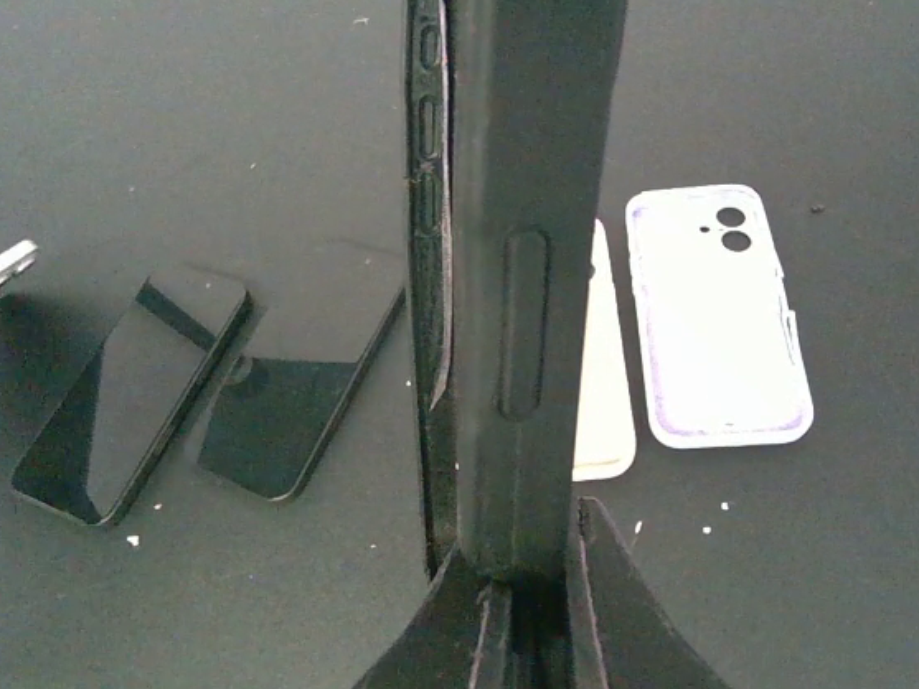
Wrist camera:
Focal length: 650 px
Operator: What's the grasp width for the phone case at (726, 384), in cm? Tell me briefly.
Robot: The phone case at (726, 384) measures 7.8 cm across.
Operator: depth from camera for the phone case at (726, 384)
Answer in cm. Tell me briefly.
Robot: The camera sees the phone case at (726, 384) at a depth of 31.8 cm.
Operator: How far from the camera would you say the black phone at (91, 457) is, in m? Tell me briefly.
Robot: The distance from the camera to the black phone at (91, 457) is 0.335 m.
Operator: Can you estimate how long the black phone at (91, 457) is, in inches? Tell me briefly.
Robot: The overall length of the black phone at (91, 457) works out to 5.8 in.
